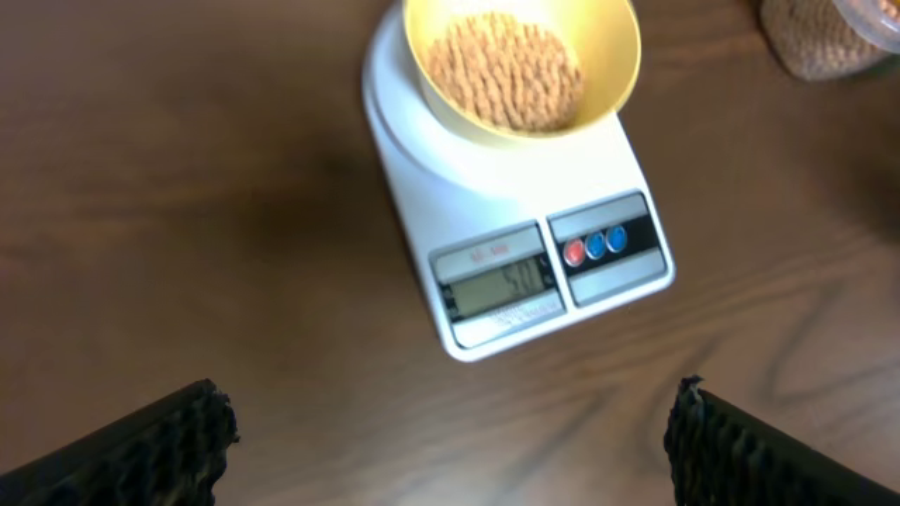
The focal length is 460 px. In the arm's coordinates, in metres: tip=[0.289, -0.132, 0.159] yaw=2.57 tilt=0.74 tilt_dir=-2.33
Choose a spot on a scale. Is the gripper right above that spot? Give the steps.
Scale: at (539, 246)
Spot straight below the gripper: (401, 392)
Error right in the picture ~ 0.075 m
Error up in the picture ~ 0.081 m
Picture right, in the arm's axes = (cos(yaw), sin(yaw)) = (cos(2.57), sin(2.57)) = (-0.841, 0.541)
Picture up, in the arm's axes = (-sin(yaw), cos(yaw)) = (-0.541, -0.841)
Move = error right * picture right + error up * picture up = 0.075 * (-0.841, 0.541) + 0.081 * (-0.541, -0.841) = (-0.107, -0.028) m
Goal = tip + move = (0.289, -0.132) + (-0.107, -0.028) = (0.182, -0.160) m
Length of the move = sqrt((-0.107)**2 + (-0.028)**2) = 0.111 m
Lined up (within 0.02 m)? 0.111 >= 0.02, so no
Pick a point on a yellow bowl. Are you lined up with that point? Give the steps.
Yellow bowl: at (595, 23)
Spot straight below the gripper: (401, 392)
Error right in the picture ~ 0.094 m
Error up in the picture ~ 0.196 m
Picture right, in the arm's axes = (cos(yaw), sin(yaw)) = (cos(2.57), sin(2.57)) = (-0.841, 0.541)
Picture up, in the arm's axes = (-sin(yaw), cos(yaw)) = (-0.541, -0.841)
Move = error right * picture right + error up * picture up = 0.094 * (-0.841, 0.541) + 0.196 * (-0.541, -0.841) = (-0.185, -0.114) m
Goal = tip + move = (0.289, -0.132) + (-0.185, -0.114) = (0.104, -0.246) m
Length of the move = sqrt((-0.185)**2 + (-0.114)**2) = 0.217 m
Lined up (within 0.02 m)? 0.217 >= 0.02, so no
